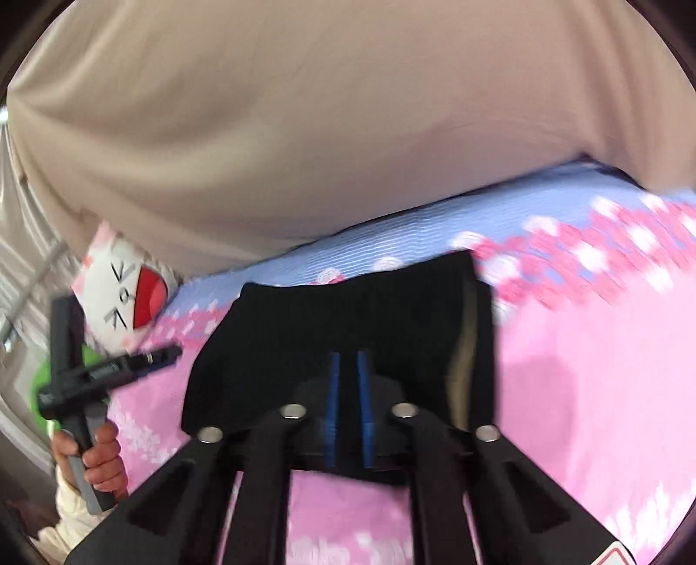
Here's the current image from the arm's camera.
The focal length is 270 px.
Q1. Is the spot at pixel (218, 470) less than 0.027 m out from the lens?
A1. no

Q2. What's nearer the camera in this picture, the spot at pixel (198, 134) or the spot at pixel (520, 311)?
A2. spot at pixel (520, 311)

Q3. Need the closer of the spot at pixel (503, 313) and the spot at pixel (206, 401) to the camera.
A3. spot at pixel (503, 313)

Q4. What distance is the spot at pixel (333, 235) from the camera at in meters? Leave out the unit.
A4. 0.438

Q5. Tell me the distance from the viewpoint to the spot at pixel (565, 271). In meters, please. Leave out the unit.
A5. 0.208

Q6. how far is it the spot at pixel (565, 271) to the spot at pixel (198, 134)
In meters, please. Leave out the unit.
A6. 0.463

